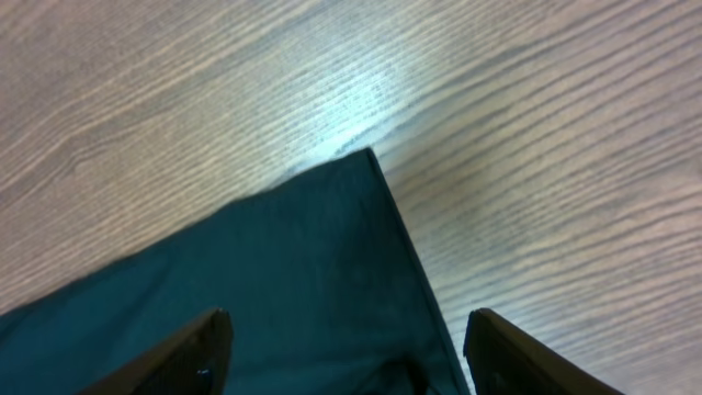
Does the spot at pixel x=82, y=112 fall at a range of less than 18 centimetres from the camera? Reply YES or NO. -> NO
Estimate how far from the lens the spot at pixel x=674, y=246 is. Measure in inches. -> It's 9.0 inches away.
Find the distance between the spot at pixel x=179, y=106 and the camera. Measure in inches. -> 10.2 inches or so.
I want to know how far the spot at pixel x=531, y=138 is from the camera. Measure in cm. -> The depth is 23.1 centimetres.
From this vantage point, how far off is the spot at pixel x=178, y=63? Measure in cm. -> 25.3 centimetres.
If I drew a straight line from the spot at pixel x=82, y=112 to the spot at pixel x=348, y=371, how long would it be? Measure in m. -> About 0.284 metres.
